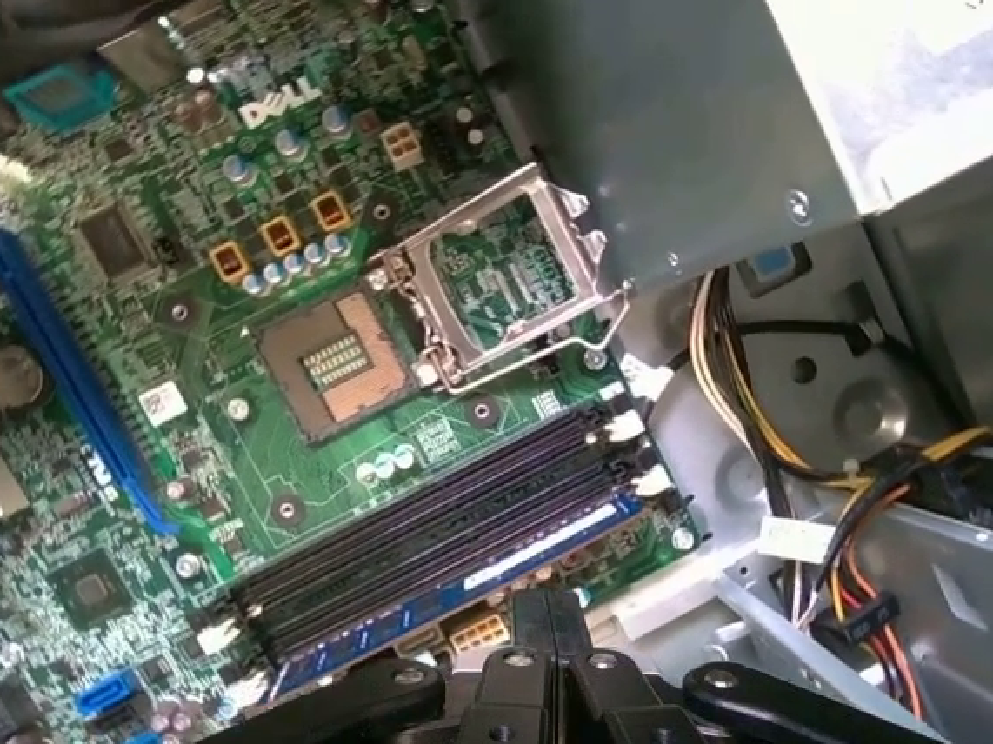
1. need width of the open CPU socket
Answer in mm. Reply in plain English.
Side to side, the width of the open CPU socket is about 39mm.
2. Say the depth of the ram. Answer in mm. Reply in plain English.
From the look of it, the ram is 222mm from the camera.
